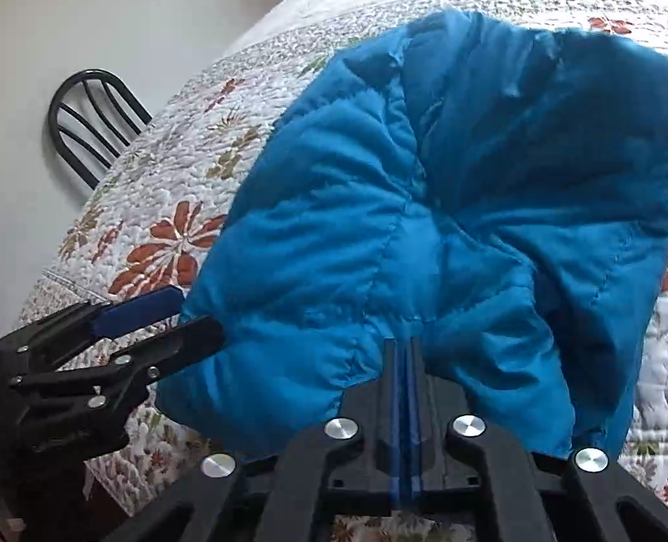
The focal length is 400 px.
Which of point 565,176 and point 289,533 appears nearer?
point 289,533

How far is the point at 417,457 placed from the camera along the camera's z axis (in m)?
0.073

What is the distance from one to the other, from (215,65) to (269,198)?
81.0 centimetres

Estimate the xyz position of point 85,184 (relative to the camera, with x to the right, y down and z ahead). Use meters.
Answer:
(-0.832, -0.265, 1.099)

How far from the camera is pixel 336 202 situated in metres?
0.173

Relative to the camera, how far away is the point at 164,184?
49.1 centimetres

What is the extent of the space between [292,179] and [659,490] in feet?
0.721

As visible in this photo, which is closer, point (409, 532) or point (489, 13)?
point (409, 532)

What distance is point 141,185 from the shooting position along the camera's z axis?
0.545 meters

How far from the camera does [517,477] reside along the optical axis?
5.8 cm

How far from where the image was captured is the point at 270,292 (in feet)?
0.552

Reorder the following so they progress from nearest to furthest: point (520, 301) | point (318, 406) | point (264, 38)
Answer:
1. point (520, 301)
2. point (318, 406)
3. point (264, 38)

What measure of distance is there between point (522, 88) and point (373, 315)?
116mm

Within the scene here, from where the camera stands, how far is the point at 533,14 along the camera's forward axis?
0.355 meters

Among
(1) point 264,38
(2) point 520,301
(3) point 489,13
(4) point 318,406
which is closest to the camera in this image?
(2) point 520,301

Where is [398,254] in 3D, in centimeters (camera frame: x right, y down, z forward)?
(2.5, -0.6, 15.7)

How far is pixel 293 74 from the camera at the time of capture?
21.15 inches

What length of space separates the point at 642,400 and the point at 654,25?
0.406m

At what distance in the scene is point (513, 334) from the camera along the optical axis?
0.117 m

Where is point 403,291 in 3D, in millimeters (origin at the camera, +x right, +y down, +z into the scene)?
(26, 8, 149)

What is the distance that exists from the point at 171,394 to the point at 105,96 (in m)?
1.303

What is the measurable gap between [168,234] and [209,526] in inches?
15.40

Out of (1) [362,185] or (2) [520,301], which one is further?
(1) [362,185]
